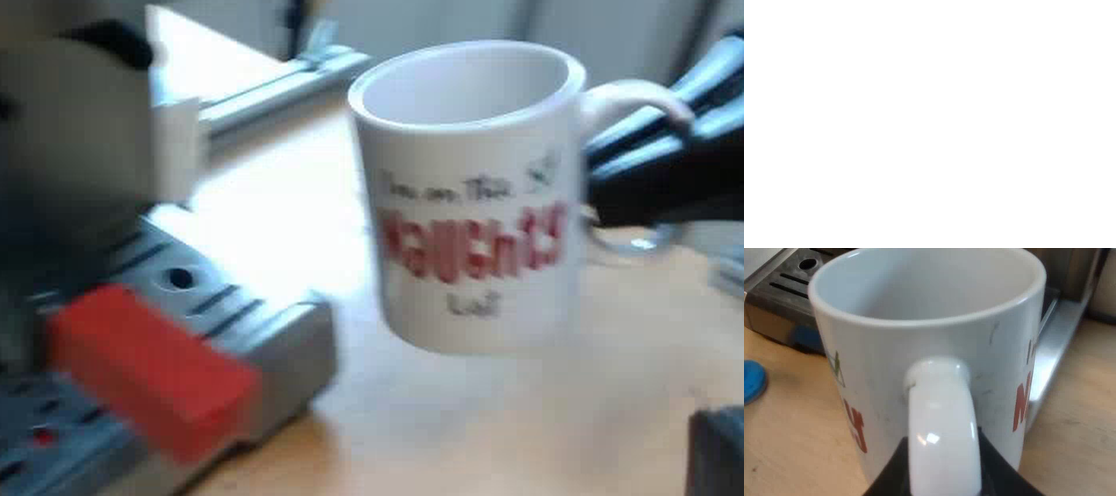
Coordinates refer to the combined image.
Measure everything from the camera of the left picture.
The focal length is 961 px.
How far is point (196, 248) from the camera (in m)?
0.486
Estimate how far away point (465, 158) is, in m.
0.316
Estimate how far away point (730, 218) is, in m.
0.347
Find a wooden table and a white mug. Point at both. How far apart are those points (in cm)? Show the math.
Wooden table: pixel (488, 484), depth: about 45.9 cm
White mug: pixel (472, 196), depth: about 32.4 cm
Offset across the image: about 13.0 cm
Depth offset = 45.9 - 32.4 = 13.5 cm
Straight-line distance = sqrt(offset across the image^2 + depth offset^2) = sqrt(13.0^2 + 13.5^2) = 18.7 cm
